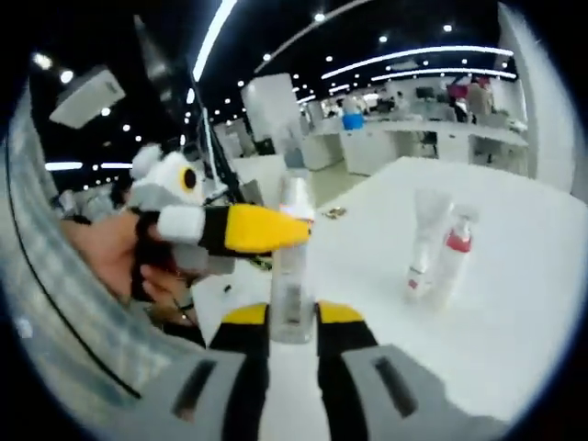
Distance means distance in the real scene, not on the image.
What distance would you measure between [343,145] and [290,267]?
3.029 metres

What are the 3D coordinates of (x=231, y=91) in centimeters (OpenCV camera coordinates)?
(-161.6, -333.2, 407.2)

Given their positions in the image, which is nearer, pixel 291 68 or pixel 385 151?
pixel 385 151

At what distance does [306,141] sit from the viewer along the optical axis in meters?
3.490

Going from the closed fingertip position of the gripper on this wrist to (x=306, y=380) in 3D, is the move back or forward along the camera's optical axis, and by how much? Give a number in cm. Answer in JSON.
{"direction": "forward", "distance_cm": 6.9}

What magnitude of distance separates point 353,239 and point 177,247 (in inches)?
15.98

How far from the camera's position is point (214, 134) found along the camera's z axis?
2.093 feet

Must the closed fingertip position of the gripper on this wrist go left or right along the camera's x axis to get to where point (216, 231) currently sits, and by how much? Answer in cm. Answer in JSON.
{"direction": "left", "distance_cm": 5.7}

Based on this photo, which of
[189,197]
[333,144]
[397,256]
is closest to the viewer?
[189,197]

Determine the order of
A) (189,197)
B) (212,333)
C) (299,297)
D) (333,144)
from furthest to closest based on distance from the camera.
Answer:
(333,144) → (212,333) → (189,197) → (299,297)

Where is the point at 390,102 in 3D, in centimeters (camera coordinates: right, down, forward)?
(266.4, -319.2, 411.1)

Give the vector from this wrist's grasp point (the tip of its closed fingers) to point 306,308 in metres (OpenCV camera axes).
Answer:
(-0.004, -0.003, -0.024)

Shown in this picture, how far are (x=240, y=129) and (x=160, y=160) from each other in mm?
5441

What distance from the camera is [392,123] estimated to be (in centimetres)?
260.1

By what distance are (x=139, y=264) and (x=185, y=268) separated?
55mm

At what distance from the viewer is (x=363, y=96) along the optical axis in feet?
15.342

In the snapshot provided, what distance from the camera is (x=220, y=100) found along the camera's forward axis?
14.262 feet

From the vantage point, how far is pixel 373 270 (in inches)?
13.66

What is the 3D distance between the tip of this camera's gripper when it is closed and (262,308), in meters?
0.039

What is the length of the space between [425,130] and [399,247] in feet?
6.894

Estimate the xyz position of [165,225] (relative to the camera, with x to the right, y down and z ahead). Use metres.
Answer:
(-0.083, 0.005, 0.105)

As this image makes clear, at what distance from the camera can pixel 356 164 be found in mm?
2804

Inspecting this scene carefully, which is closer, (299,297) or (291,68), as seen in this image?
(299,297)

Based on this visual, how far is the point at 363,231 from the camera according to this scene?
471mm

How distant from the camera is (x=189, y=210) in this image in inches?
4.30

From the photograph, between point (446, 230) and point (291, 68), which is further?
point (291, 68)

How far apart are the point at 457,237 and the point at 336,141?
367.8 cm
